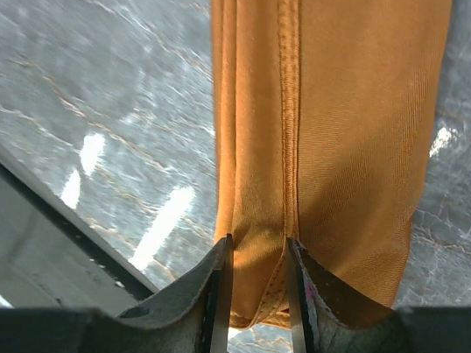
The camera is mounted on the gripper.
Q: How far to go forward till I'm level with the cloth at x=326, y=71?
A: 1.7 inches
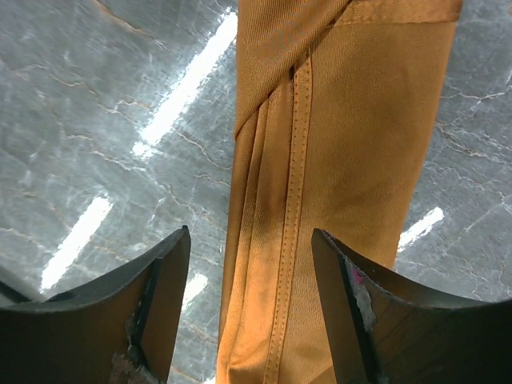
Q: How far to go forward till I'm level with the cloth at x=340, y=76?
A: 1.8 inches
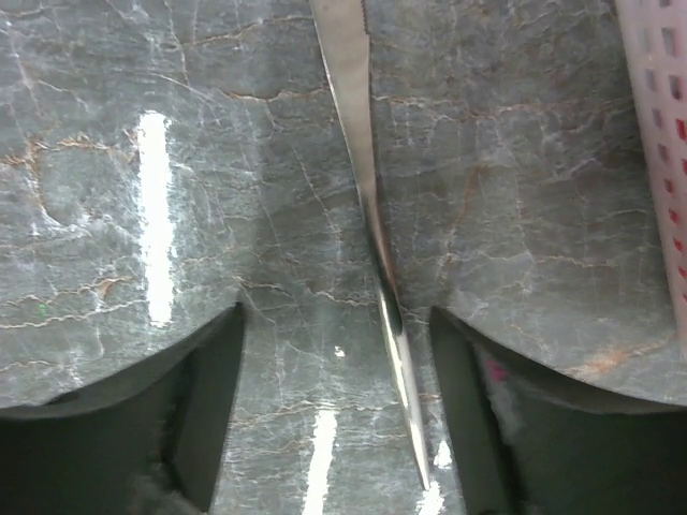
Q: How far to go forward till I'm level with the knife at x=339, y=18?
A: 1.9 inches
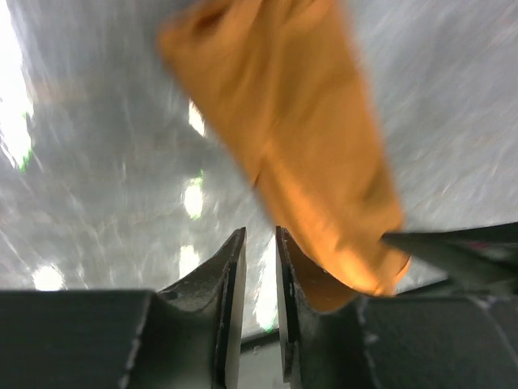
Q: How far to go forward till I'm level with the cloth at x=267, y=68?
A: 2.4 inches
